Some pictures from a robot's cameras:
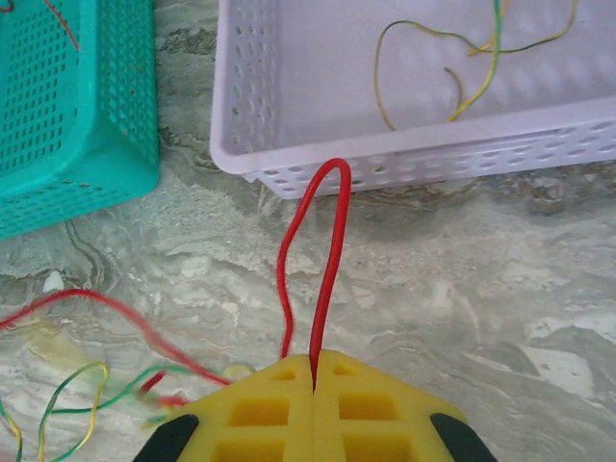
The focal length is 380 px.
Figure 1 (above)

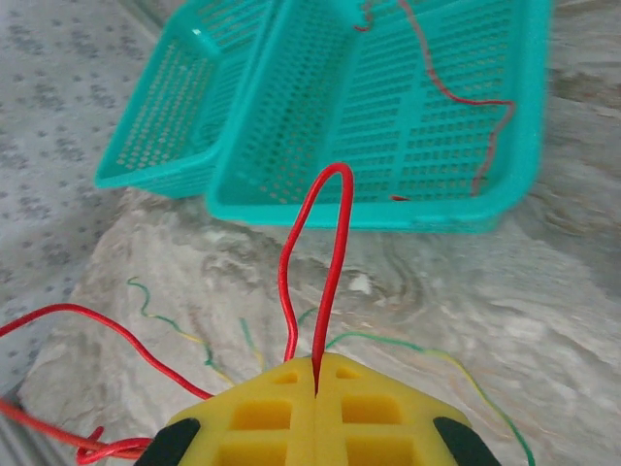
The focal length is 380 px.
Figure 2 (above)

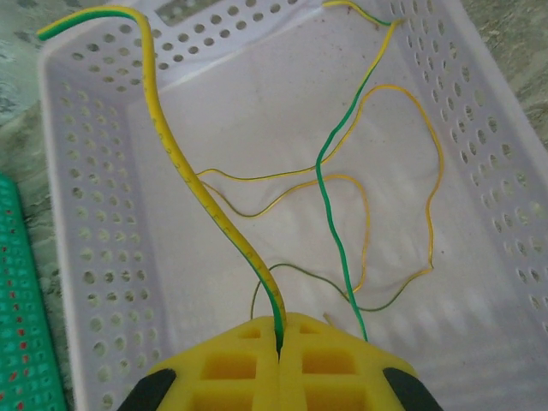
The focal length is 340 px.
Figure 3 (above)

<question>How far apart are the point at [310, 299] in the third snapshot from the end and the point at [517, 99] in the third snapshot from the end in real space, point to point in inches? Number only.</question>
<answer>7.3</answer>
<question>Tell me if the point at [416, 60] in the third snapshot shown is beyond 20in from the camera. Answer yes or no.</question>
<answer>no</answer>
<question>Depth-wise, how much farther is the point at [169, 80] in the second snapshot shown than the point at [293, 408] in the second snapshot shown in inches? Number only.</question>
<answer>21.0</answer>
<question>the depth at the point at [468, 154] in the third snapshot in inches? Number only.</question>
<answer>7.7</answer>
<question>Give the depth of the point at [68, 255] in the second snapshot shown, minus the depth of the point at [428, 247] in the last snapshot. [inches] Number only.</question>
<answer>18.2</answer>
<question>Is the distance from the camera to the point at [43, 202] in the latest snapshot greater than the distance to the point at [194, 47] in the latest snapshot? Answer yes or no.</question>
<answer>yes</answer>
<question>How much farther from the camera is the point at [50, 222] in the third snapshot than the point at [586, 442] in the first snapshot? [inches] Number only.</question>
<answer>5.3</answer>
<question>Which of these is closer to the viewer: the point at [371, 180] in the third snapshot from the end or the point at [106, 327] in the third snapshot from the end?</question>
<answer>point at [371, 180] in the third snapshot from the end</answer>
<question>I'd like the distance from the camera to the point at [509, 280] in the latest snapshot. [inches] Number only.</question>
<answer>7.8</answer>
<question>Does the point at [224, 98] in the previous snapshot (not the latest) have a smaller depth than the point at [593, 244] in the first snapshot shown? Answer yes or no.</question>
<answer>no</answer>
